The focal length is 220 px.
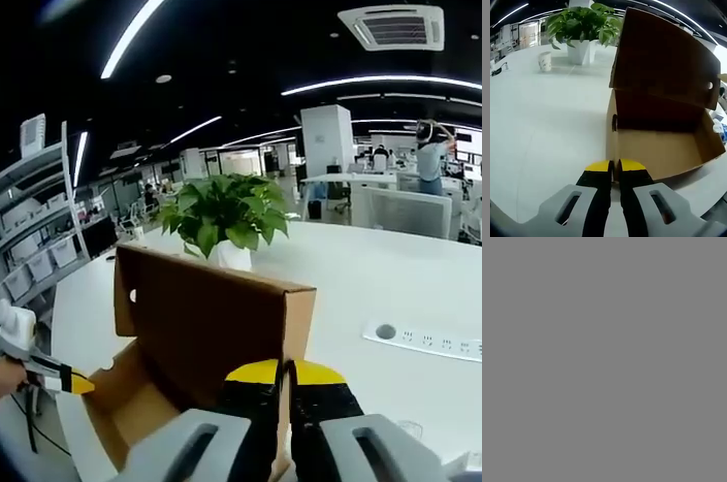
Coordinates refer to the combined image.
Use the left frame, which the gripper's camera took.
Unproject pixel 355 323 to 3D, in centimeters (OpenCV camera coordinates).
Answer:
(21.9, 16.1, 36.0)

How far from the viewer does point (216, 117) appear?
4791 millimetres

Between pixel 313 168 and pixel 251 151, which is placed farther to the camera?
pixel 251 151

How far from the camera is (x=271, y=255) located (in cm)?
74.6

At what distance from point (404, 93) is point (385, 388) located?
563.1cm

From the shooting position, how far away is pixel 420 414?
144 millimetres

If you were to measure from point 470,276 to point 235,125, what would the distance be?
6333 mm

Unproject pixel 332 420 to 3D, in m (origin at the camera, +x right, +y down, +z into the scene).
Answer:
(0.025, 0.056, 0.046)

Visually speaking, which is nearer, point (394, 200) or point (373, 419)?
point (373, 419)

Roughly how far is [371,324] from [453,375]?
7.78 inches

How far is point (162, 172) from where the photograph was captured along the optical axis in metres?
6.33

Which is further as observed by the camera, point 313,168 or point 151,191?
point 151,191

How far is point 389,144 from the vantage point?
15.520 ft

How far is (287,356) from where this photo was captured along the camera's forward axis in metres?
0.10

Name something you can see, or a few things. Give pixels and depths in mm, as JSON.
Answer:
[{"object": "white power strip", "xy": [430, 342], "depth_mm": 245}, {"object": "potted plant", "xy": [227, 215], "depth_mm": 552}, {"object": "big white table", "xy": [430, 276], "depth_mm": 416}]

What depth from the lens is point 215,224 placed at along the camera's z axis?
1.767ft

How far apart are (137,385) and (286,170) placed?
6.03 m

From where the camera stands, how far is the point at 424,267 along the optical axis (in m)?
0.46
